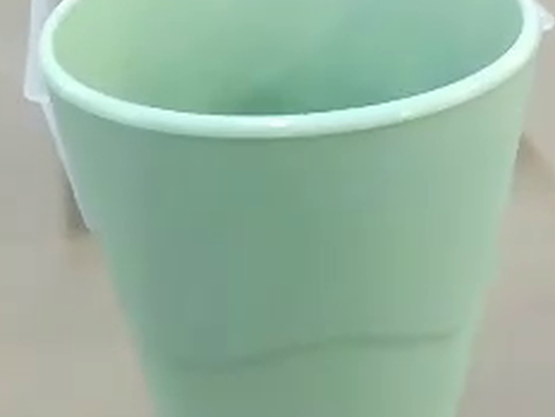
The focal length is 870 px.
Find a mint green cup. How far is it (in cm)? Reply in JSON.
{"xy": [309, 51], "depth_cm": 18.2}
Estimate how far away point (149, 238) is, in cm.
13.6
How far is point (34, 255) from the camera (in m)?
0.361
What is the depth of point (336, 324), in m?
0.140
